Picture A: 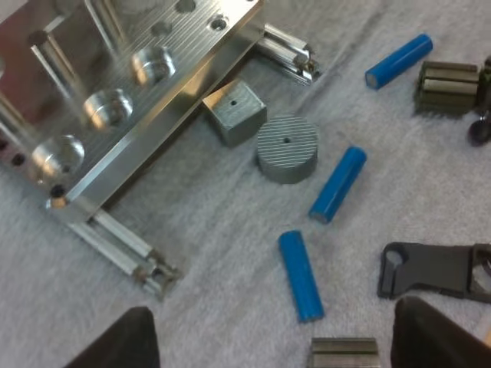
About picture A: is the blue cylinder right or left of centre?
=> right
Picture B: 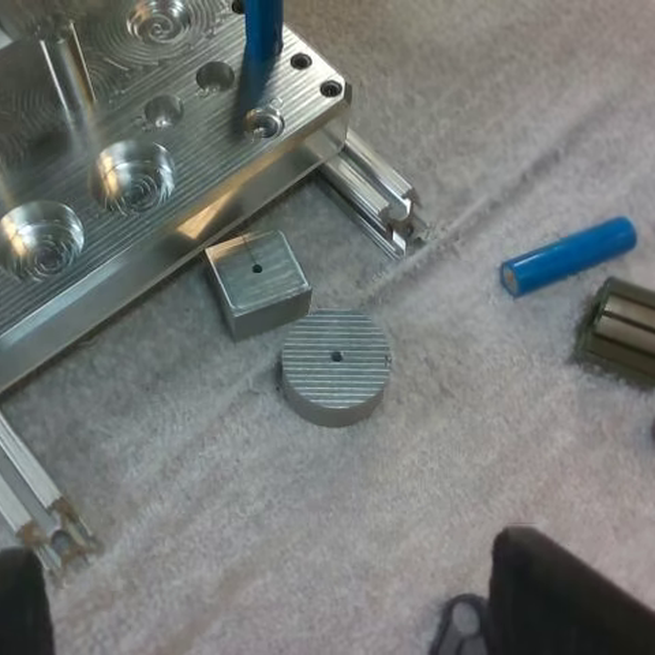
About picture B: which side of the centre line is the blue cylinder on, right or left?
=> right
